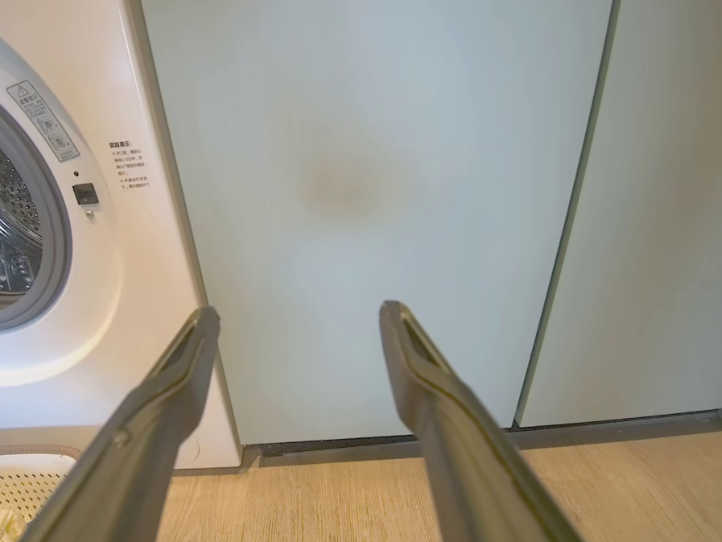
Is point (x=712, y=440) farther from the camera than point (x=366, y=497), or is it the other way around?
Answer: point (x=712, y=440)
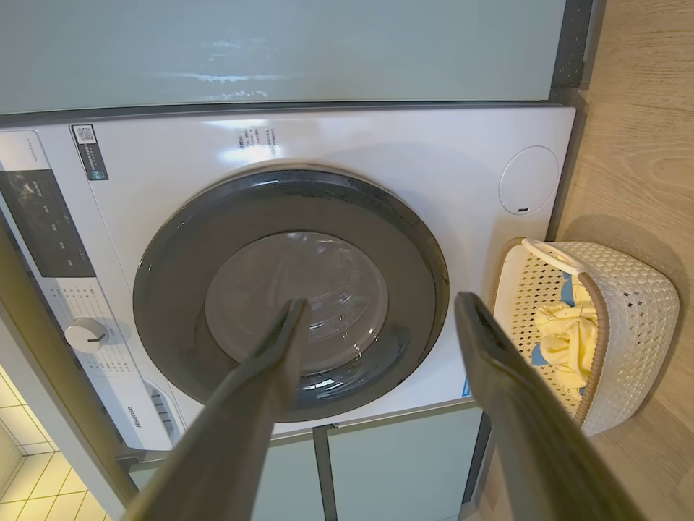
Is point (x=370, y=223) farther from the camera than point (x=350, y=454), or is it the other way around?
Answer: point (x=350, y=454)
